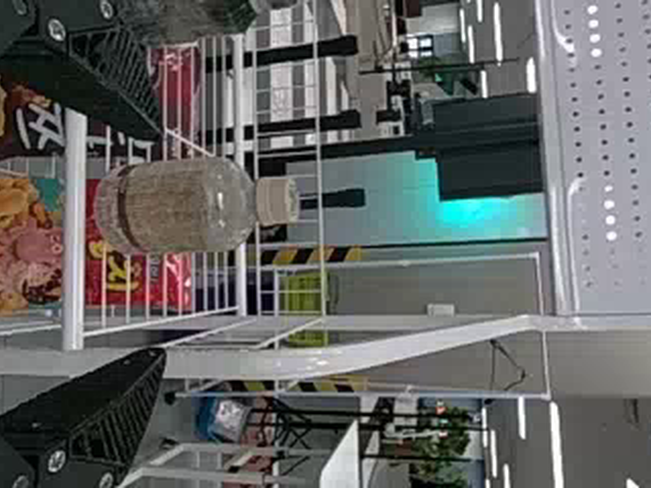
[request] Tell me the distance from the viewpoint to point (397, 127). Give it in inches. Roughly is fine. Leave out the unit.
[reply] 303
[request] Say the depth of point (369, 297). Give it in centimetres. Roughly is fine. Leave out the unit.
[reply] 208
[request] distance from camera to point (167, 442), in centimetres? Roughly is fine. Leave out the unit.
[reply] 179
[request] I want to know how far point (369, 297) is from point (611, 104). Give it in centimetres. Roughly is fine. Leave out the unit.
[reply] 170
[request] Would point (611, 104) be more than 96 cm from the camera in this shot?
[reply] No.
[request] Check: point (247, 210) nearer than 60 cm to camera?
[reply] Yes.
